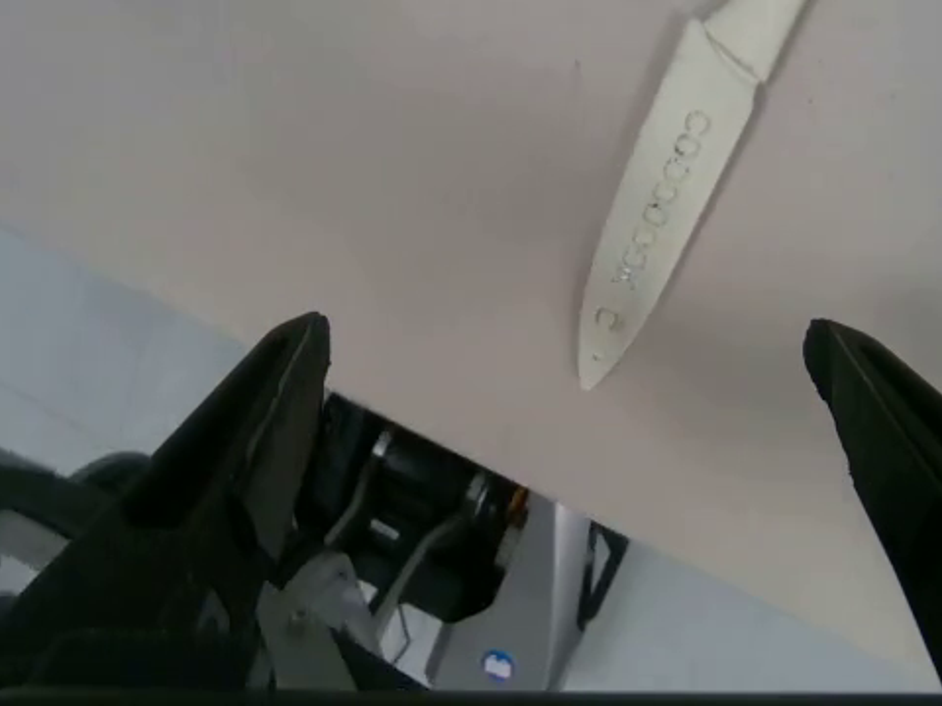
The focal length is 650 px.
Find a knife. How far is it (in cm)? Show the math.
Location: (664, 177)
Edges: (626, 163), (709, 202)
Apparent span = √((709 − 626)² + (202 − 163)²) = 92 px
Real span ≈ 3.2 cm
Distance = focal length × real span / apparent span = 650 × 3.2 / 92 = 22.6 cm
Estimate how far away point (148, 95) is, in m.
0.265
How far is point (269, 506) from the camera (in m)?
0.095
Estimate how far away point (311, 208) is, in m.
0.257
